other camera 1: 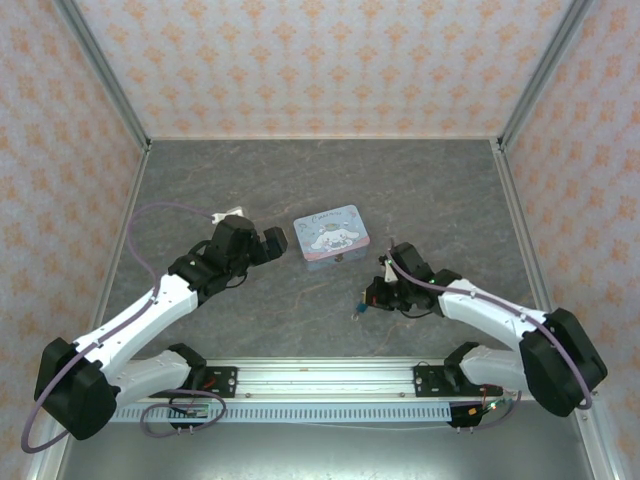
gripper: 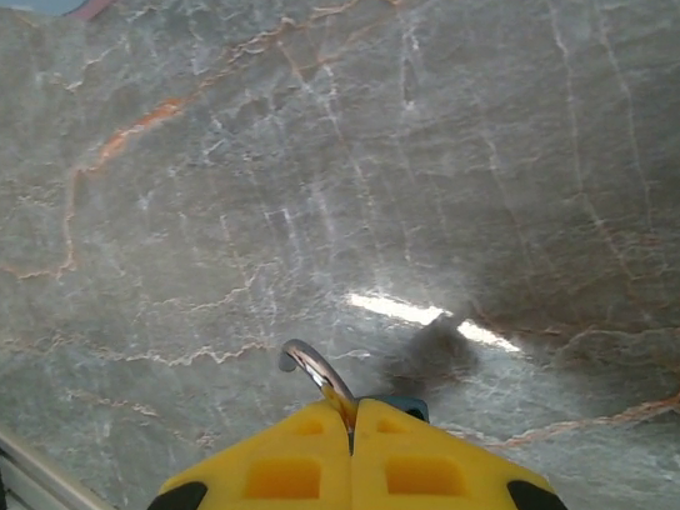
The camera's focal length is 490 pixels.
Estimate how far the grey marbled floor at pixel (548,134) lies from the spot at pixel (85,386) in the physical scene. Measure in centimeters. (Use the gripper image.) 23.3 cm
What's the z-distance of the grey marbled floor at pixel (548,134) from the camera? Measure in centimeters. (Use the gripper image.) 9.7 cm
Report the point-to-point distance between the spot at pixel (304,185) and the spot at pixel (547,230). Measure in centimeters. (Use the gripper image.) 6.5 cm
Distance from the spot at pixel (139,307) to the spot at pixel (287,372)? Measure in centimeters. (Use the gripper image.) 7.7 cm
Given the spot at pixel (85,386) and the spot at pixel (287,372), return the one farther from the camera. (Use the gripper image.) the spot at pixel (85,386)
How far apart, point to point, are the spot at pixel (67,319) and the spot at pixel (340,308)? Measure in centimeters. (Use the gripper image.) 16.1 cm
